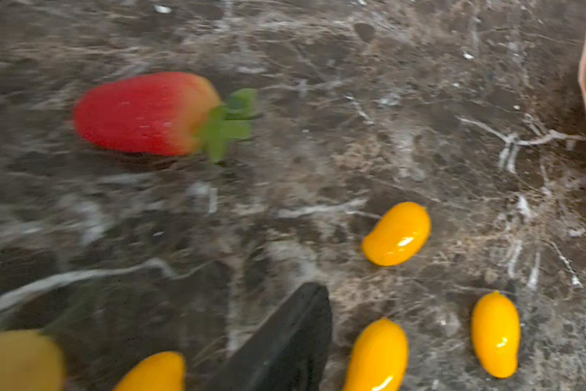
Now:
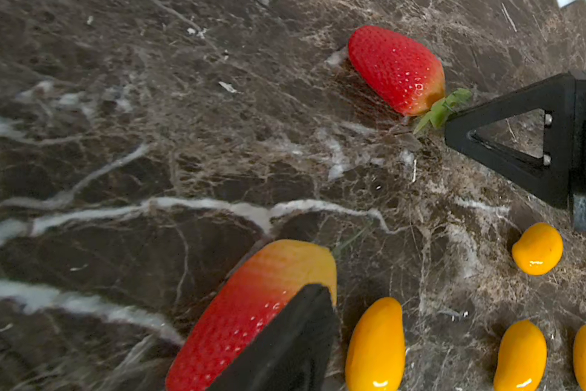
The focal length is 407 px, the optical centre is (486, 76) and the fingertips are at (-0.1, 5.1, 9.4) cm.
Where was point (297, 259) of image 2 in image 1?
out of view
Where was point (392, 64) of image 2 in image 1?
[116, 116]
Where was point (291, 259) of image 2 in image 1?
out of view
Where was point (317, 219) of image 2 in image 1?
[65, 294]
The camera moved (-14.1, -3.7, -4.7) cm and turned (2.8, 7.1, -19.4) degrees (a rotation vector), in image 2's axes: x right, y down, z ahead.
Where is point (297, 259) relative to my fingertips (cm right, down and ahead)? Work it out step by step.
Same point in image 1: out of view, so can't triangulate
Estimated depth ≈ 15.9 cm
Right of the camera ≈ -7.4 cm
Down from the camera ≈ 6.7 cm
Offset = (right, down, depth) - fingertips = (-7.4, 6.7, 15.9) - (-0.1, 5.1, 9.4) = (-7.3, 1.6, 6.5) cm
Between the fingers? no
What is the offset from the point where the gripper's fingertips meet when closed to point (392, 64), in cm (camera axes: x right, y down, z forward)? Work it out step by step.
Same point in image 1: (116, 116)
Lens distortion: small
With the camera's turn undone = (116, 116) rotated by (-2.8, -7.1, 19.4) degrees = (19, -9)
Shift in x = 19 - 392 = -373 px
Pixels from centre = 19 - 486 = -467 px
Depth = (focal length · move right - pixels from centre · move ahead) / shift = (407 · (-14.1) - (-467) · (-4.7)) / (-373) = (-5738.7 - 2194.9) / (-373) = -7933.6 / (-373) = 21.3 cm
Right of the camera = (x - centre x) · depth / focal length = (392 - 486) · 21.3 / 407 = -4.9 cm
Down from the camera = (y - centre y) · depth / focal length = (64 - 76) · 21.3 / 407 = -0.6 cm
Offset = (right, down, depth) - fingertips = (-4.9, -0.6, 21.3) - (-0.1, 5.1, 9.4) = (-4.8, -5.7, 11.9) cm
Between the fingers? no
